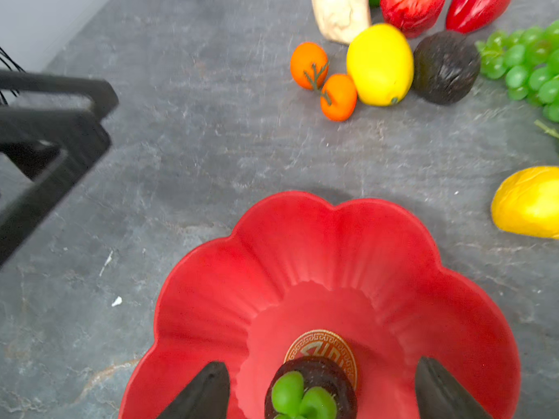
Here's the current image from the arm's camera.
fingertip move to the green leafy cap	0.00 m to the left, 0.08 m down, 0.03 m forward
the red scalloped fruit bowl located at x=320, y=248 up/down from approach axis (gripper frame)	0.04 m down
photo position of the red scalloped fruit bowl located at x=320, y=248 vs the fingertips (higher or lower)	higher
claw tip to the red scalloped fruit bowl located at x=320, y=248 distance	0.14 m
